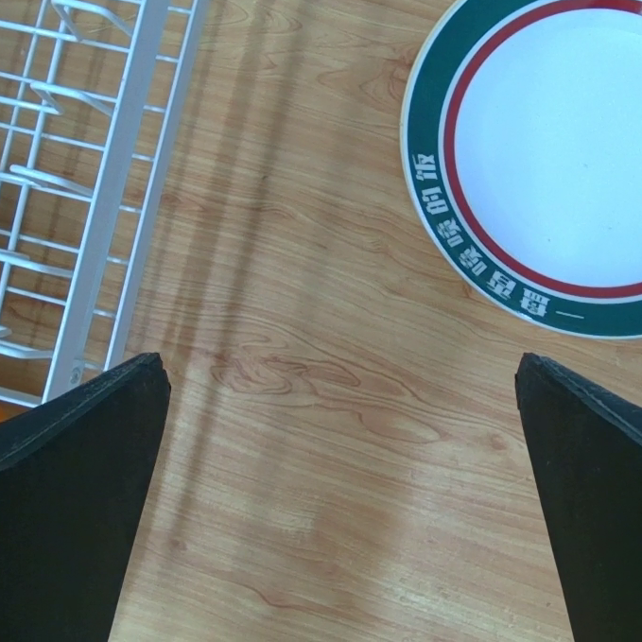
What is the forward (approach-axis) distance from the jaw tips to the green-rimmed plate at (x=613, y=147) in metres?
Approximately 0.181 metres
Estimate the left/right move needed to align the gripper with the green-rimmed plate. Give it in metres.
Right 0.141 metres
